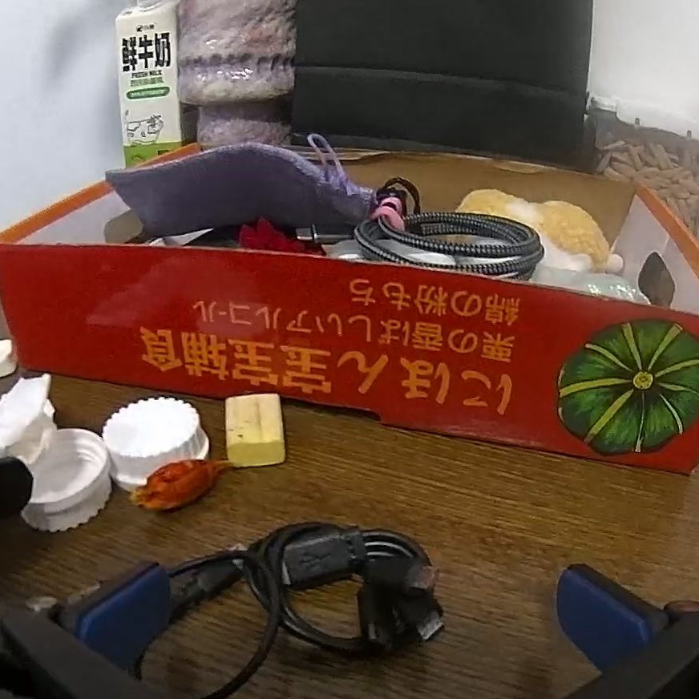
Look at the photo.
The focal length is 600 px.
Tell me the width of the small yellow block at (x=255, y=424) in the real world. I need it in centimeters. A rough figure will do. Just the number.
2
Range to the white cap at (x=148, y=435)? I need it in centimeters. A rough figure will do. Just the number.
21
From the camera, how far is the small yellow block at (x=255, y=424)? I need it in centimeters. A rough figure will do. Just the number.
23
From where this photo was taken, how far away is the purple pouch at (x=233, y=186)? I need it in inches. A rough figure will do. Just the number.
12
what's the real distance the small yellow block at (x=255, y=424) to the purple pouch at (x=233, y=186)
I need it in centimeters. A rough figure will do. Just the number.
15
